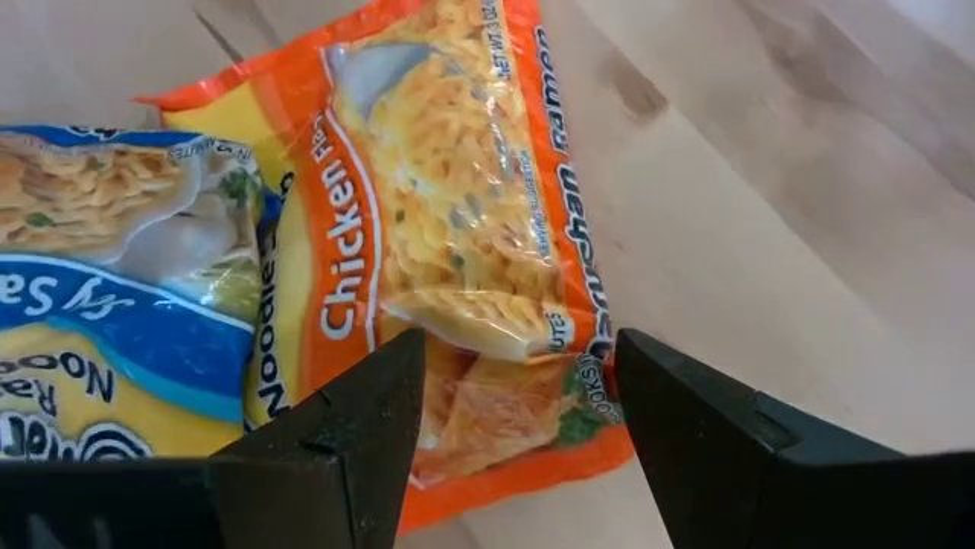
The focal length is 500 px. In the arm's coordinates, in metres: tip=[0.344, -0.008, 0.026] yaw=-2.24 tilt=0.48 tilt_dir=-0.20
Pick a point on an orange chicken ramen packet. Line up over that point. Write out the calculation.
Orange chicken ramen packet: at (456, 261)
Going straight down, the gripper lands at: (534, 359)
Gap right in the image ≈ -0.016 m
Gap up in the image ≈ 0.022 m
Image right, in the arm's axes = (cos(yaw), sin(yaw)) = (cos(-2.24), sin(-2.24)) = (-0.620, -0.784)
Image up, in the arm's axes = (-sin(yaw), cos(yaw)) = (0.784, -0.620)
Move = gap right * image right + gap up * image up = -0.016 * (-0.620, -0.784) + 0.022 * (0.784, -0.620) = (0.027, -0.001) m
New position = tip + move = (0.344, -0.008) + (0.027, -0.001) = (0.371, -0.009) m
Distance to move = sqrt(0.027^2 + (-0.001)^2) = 0.027 m
Lined up before the move (within 0.02 m)? 0.027 >= 0.02, so no
